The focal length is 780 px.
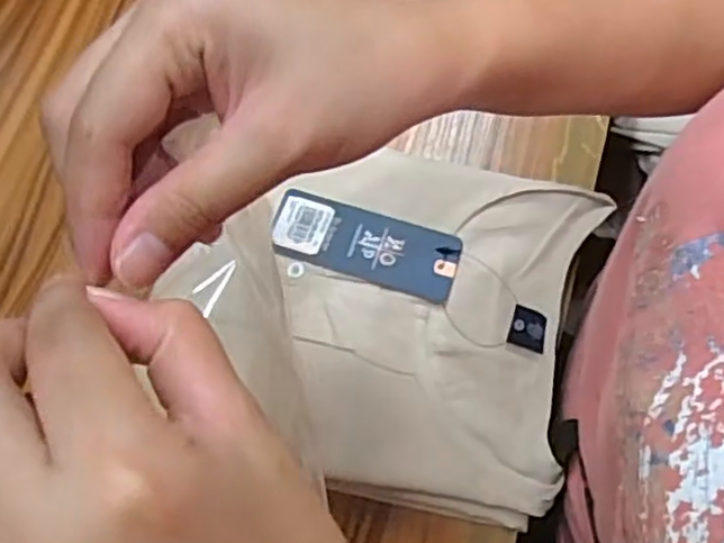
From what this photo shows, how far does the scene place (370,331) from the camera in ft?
1.592

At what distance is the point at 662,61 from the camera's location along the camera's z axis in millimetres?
293

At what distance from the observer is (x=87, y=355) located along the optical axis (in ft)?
0.558

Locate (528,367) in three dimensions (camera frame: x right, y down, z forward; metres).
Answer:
(0.104, 0.058, 0.479)

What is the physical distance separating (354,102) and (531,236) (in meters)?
0.319

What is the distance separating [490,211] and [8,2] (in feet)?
1.311

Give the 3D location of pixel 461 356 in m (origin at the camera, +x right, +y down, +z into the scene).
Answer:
(0.062, 0.051, 0.481)

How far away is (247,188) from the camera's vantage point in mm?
205

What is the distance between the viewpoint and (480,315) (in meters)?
0.486

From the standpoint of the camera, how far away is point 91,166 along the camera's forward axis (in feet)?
0.639

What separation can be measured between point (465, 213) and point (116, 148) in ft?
1.104

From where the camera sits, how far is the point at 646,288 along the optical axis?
280 mm

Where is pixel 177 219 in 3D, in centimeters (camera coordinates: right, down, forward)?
(-4.6, -1.4, 20.3)

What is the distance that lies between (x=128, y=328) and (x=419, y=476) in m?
0.304

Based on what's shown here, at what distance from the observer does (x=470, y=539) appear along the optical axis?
1.597ft

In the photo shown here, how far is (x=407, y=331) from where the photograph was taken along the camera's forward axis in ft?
1.592
